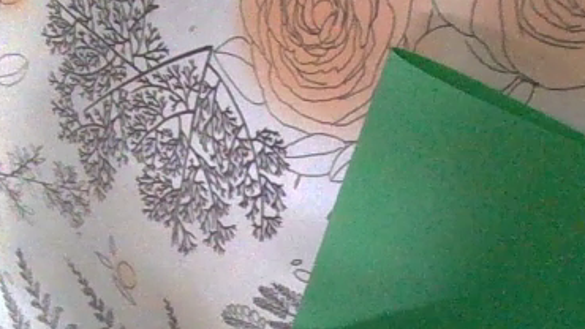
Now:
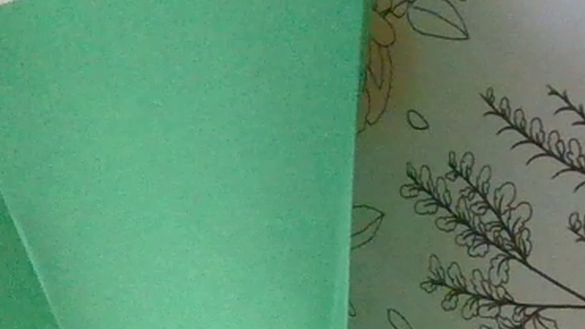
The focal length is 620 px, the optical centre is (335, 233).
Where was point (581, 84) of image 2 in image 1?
out of view
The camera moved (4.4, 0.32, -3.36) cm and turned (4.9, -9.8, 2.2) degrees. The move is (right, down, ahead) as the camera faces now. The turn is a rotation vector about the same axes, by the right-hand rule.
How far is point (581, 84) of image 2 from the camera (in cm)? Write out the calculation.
Same point in image 1: out of view, so can't triangulate
Depth ≈ 8.2 cm
